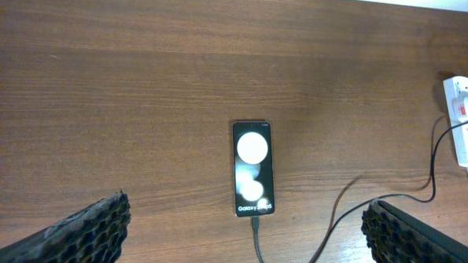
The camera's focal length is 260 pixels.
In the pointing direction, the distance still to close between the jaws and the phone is 28.2 centimeters.
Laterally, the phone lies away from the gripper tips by 0.4 centimeters to the right.
